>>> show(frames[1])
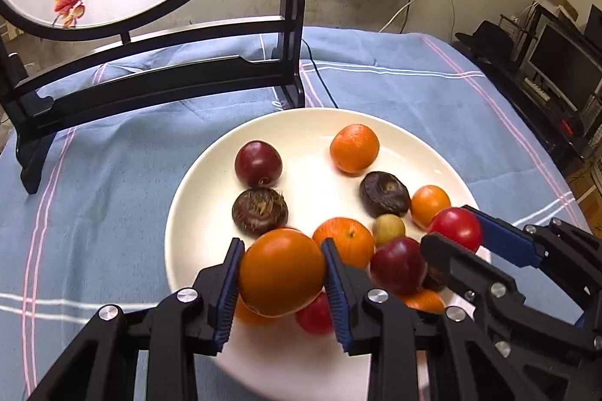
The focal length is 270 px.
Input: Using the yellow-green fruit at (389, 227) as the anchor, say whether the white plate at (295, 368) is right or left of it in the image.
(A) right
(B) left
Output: (B) left
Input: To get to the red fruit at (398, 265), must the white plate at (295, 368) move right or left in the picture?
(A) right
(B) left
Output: (A) right
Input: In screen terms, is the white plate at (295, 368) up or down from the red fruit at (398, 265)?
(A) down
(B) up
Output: (A) down
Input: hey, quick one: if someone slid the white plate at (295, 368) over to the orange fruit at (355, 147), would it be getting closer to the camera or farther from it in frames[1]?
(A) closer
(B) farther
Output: (B) farther
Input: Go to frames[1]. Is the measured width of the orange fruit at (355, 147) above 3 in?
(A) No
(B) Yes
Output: (A) No
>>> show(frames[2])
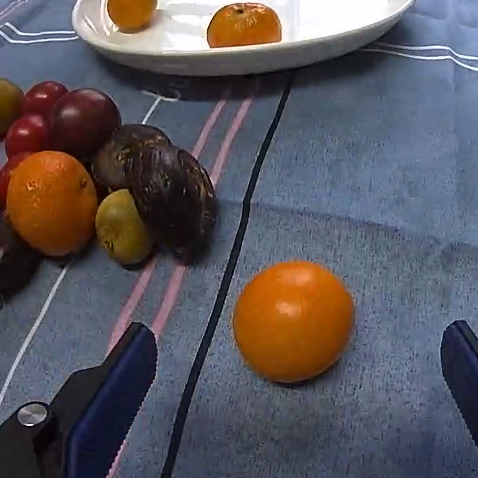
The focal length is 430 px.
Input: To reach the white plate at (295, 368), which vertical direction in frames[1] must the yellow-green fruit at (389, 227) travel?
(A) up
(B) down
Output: (B) down
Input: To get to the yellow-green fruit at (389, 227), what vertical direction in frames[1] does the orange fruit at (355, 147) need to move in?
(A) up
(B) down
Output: (B) down
